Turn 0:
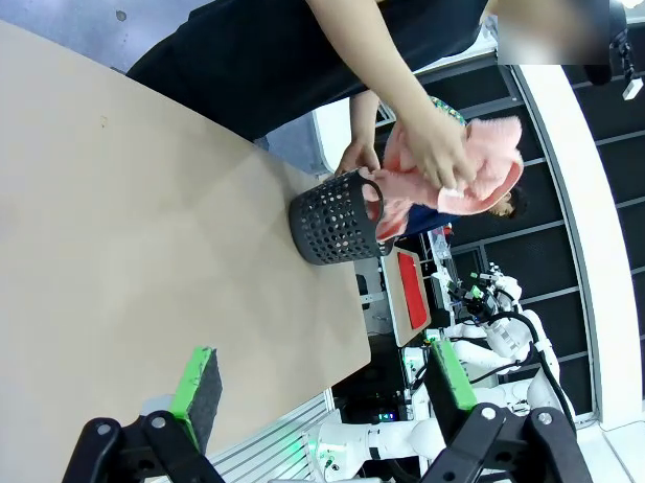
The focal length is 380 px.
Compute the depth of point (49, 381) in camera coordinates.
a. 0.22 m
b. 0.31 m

b

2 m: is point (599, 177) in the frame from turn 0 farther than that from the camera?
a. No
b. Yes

b

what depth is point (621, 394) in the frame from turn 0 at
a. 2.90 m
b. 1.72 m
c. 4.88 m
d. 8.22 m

a

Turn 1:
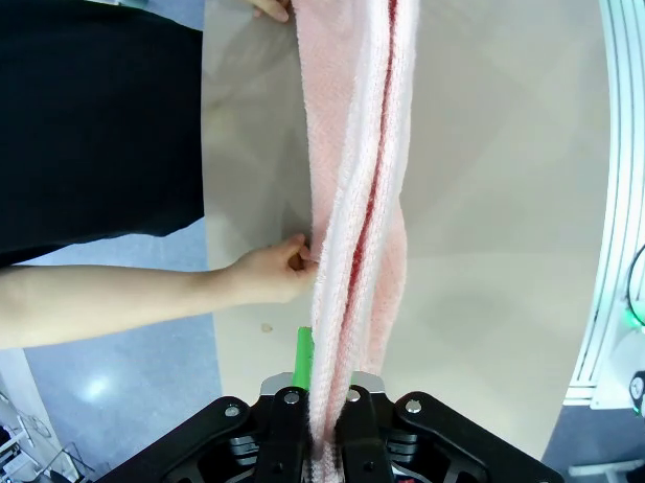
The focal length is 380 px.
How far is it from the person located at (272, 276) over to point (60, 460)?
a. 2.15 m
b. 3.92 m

b

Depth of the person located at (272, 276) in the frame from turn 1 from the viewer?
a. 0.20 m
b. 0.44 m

b

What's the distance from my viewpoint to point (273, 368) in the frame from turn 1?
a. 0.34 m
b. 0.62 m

b

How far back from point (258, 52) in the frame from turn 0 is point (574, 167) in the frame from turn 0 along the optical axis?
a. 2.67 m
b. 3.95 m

a

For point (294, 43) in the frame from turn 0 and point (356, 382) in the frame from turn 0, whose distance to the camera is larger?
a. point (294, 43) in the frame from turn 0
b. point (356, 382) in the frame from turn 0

b

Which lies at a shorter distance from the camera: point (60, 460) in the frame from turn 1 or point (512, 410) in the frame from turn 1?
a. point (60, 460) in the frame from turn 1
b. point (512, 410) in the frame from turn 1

b

